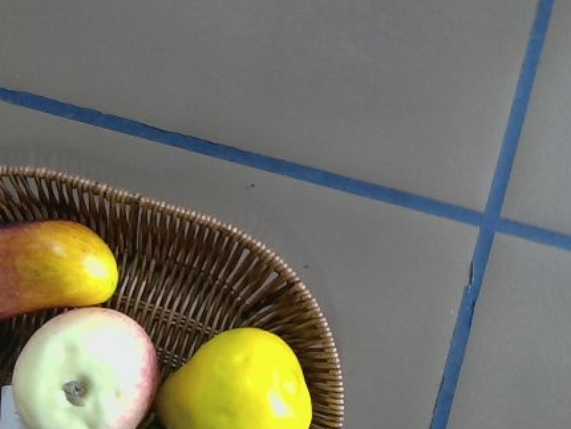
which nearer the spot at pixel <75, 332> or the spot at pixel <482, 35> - The spot at pixel <75, 332>
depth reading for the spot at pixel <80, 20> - 16.2 inches
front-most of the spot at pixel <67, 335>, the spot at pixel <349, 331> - The spot at pixel <67, 335>
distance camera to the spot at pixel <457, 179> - 16.2 inches
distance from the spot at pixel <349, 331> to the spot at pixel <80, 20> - 10.8 inches
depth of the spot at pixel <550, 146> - 16.3 inches
